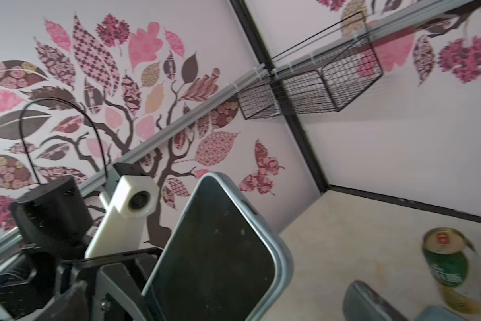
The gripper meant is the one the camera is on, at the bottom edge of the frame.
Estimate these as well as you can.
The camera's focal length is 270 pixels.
lateral offset of the light grey phone case located at <275, 245> from the gripper fingers? Reply in plain English. Answer: Close to 3.0cm right.
What's the remaining forward stroke to the bare phone located at <222, 272>? Reply in plain English. Answer: Looks like 4.2cm.
Where is the bare phone located at <222, 272> left-right relative to the gripper fingers, and how far? Reply in plain English. Answer: Something like 0.5cm right.
What's the remaining forward stroke to the light grey phone case located at <275, 245>? Reply in plain English. Answer: 3.3cm.
